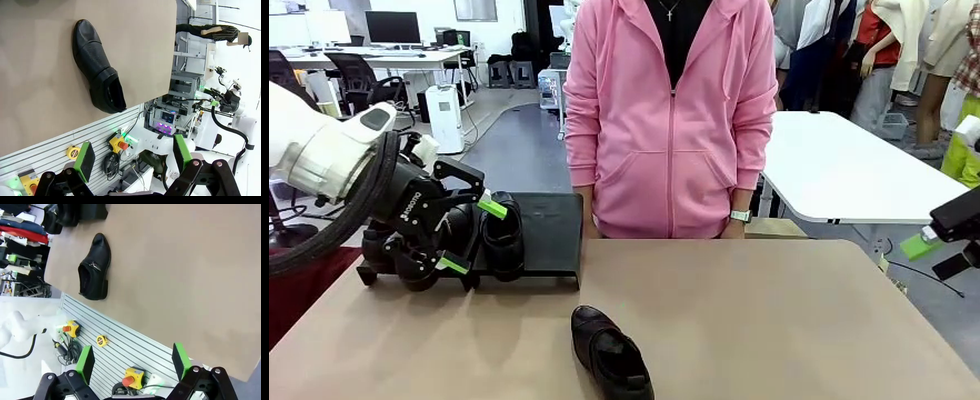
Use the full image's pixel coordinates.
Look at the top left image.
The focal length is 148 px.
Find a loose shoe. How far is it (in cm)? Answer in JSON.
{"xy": [97, 67], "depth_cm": 35.3}
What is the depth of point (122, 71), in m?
0.53
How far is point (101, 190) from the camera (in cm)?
83.6
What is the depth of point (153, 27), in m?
0.62
